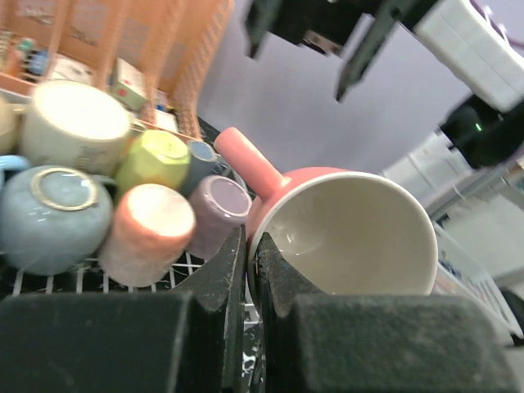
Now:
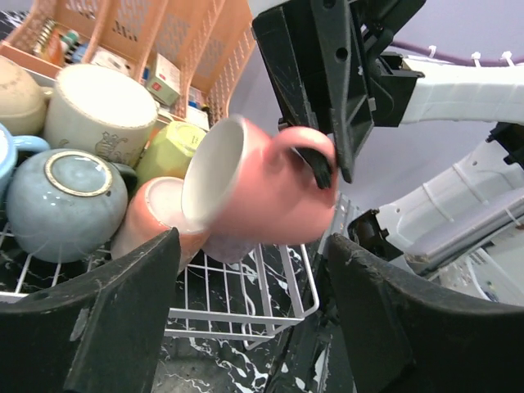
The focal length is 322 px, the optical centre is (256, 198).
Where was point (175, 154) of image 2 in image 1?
[153, 162]
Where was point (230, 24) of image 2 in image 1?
[190, 26]
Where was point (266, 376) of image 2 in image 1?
[254, 358]
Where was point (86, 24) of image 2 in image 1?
[40, 31]
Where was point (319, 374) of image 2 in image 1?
hidden
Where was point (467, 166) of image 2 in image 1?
[416, 153]
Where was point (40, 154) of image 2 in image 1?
[24, 172]
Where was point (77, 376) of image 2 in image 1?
on the gripper
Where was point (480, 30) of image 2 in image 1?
hidden
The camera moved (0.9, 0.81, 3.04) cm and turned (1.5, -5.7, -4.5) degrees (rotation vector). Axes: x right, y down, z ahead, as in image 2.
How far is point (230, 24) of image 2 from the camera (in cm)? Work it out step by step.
In image 1: (190, 26)
Lens distortion: small
Corrected for the turn = (190, 26) rotated by (-1.5, 5.7, 4.5) degrees = (236, 36)
Parallax in y = 36 - 24 = 12 px
Pixels from centre = 36 - 198 = -162 px
Depth = (focal length * move down - pixels from centre * move ahead) / parallax = (322 * 0.81 - (-162) * 3.04) / 12 = (260.82 - (-492.48)) / 12 = 753.3 / 12 = 62.8 cm
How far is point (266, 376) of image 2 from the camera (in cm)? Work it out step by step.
In image 1: (254, 358)
Lens distortion: small
Corrected for the turn = (254, 358) rotated by (-1.5, 5.7, 4.5) degrees = (273, 370)
Parallax in x = 273 - 266 = 7 px, too small to triangulate
Estimated depth ~ 40.2 cm
